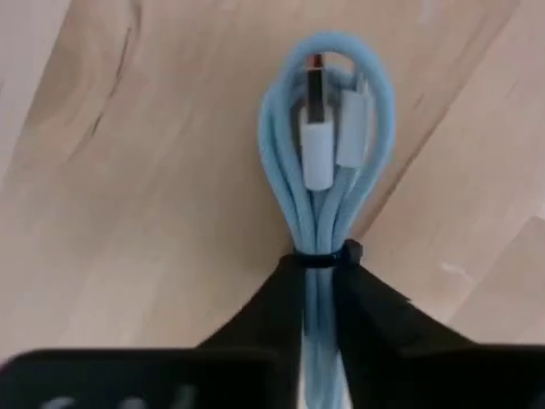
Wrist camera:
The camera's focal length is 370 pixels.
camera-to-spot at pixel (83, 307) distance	102 mm
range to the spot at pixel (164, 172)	92 mm
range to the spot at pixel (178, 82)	86 mm
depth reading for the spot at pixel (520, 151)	103 mm
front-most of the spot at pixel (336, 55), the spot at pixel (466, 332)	the spot at pixel (336, 55)
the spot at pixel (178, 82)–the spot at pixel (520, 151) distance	96 mm
